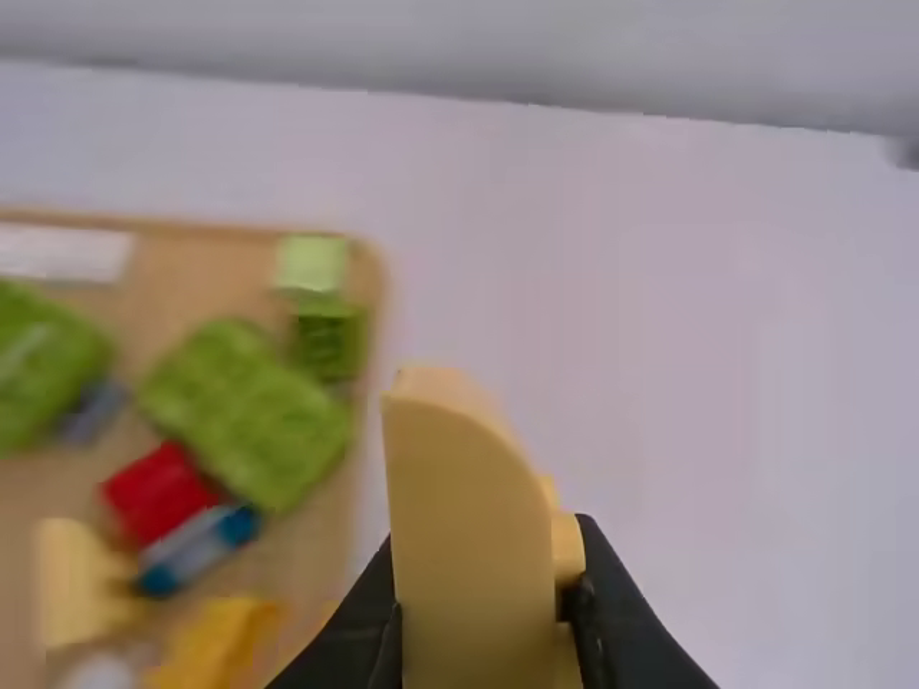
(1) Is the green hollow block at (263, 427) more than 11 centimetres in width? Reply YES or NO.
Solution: NO
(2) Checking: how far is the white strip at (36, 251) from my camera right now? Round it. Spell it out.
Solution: thirty centimetres
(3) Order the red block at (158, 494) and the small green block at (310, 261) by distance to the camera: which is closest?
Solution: the red block
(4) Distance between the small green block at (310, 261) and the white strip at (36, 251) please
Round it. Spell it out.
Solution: fifteen centimetres
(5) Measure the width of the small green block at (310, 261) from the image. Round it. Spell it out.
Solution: four centimetres
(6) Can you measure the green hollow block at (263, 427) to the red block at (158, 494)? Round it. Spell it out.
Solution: five centimetres
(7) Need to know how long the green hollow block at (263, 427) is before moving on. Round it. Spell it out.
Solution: nine centimetres
